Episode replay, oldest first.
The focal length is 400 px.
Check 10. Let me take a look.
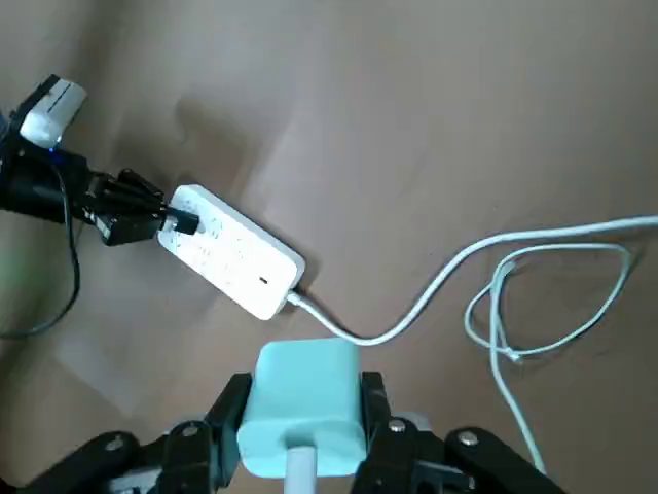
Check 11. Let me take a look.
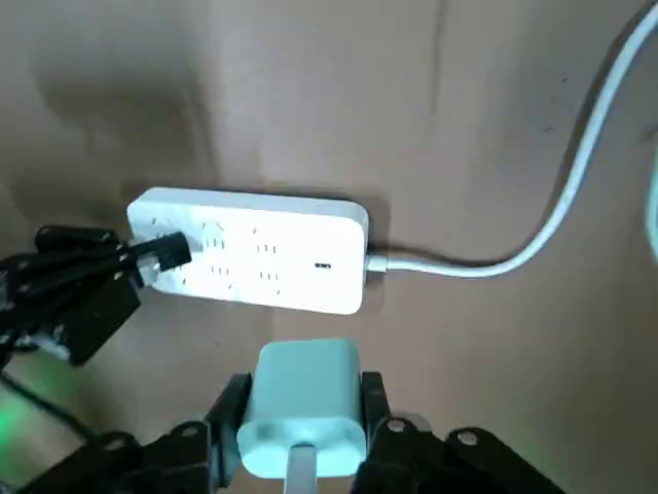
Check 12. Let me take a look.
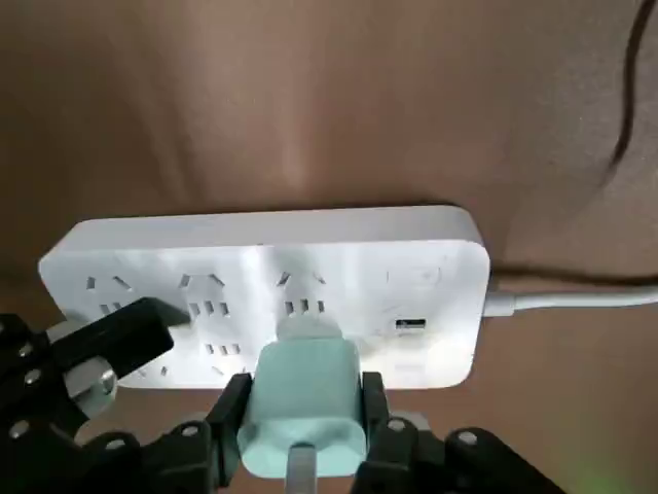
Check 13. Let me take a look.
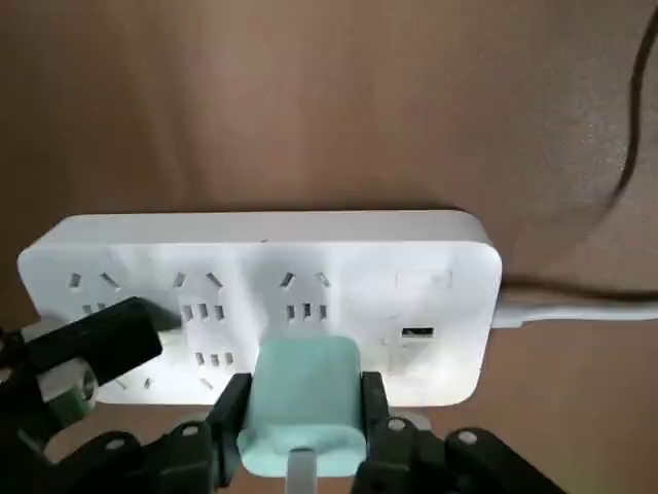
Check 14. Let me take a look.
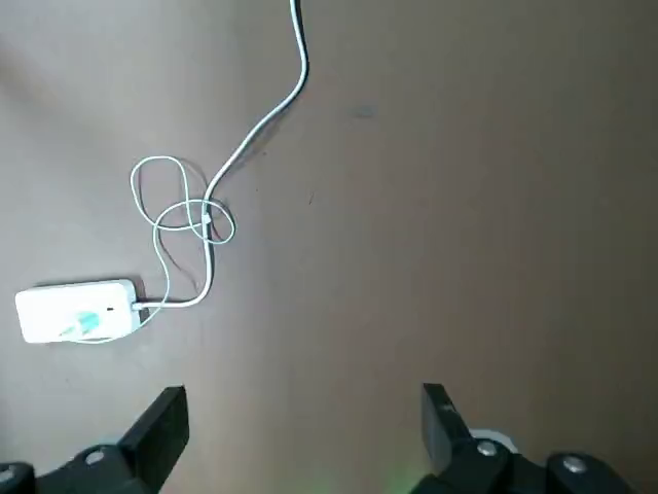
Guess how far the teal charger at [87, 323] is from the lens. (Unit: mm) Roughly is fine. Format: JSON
{"estimate_mm": 632}
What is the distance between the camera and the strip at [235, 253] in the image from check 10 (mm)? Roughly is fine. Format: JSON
{"estimate_mm": 470}
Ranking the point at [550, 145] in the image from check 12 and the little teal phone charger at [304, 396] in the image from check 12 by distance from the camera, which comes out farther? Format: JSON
{"estimate": "point at [550, 145] in the image from check 12"}
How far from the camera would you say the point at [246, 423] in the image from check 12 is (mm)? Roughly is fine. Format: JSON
{"estimate_mm": 126}
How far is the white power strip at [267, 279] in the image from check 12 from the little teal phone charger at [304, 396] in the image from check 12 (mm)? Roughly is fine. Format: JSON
{"estimate_mm": 48}
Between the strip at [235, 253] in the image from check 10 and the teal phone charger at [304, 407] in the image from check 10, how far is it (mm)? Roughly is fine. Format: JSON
{"estimate_mm": 361}
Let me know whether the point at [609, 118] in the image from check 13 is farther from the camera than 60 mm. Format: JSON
{"estimate": true}
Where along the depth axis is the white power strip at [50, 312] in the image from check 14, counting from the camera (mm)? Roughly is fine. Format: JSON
{"estimate_mm": 631}
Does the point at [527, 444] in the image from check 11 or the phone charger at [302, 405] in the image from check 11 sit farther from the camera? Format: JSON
{"estimate": "point at [527, 444] in the image from check 11"}
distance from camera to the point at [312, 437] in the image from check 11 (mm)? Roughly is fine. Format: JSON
{"estimate_mm": 126}
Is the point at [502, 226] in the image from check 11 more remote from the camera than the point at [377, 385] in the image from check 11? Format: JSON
{"estimate": true}
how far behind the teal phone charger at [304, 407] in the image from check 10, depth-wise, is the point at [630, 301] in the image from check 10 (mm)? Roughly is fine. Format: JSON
{"estimate_mm": 251}
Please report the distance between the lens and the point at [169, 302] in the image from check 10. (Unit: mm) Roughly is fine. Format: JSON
{"estimate_mm": 551}
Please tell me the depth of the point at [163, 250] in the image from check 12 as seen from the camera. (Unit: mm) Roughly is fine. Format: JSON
{"estimate_mm": 153}
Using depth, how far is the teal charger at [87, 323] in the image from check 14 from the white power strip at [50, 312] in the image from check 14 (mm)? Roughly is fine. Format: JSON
{"estimate_mm": 62}
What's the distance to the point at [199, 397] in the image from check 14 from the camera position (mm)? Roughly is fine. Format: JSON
{"estimate_mm": 678}
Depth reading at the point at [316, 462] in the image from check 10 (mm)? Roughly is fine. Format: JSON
{"estimate_mm": 123}
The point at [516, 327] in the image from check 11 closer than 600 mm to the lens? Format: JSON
{"estimate": true}
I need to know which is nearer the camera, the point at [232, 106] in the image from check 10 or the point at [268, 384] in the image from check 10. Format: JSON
{"estimate": "point at [268, 384] in the image from check 10"}
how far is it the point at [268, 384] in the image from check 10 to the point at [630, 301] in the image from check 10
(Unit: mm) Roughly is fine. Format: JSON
{"estimate_mm": 392}
